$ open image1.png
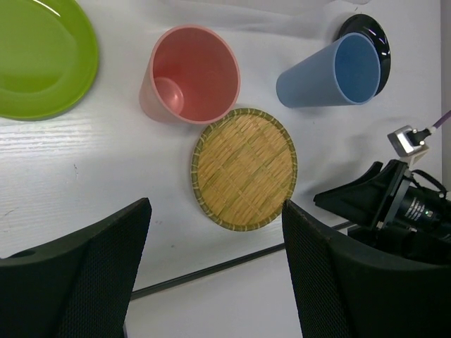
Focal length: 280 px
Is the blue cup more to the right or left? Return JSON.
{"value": "right"}
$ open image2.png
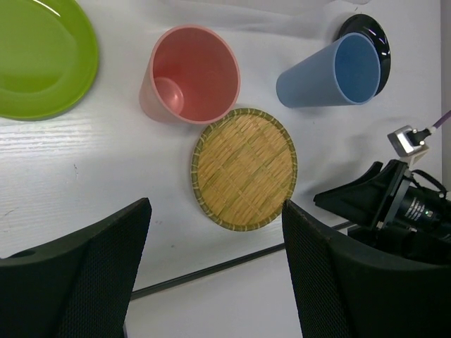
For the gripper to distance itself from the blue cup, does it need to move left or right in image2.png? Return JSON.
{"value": "left"}
